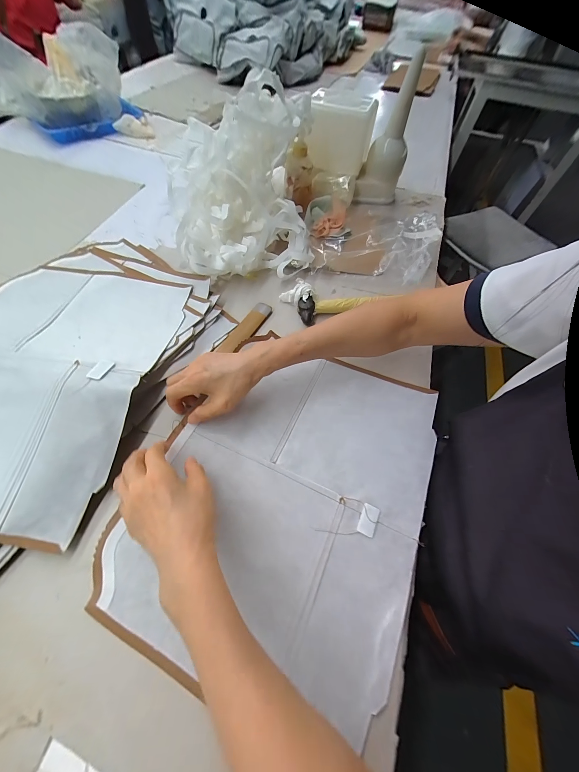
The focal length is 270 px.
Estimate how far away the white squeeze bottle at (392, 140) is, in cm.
55.6
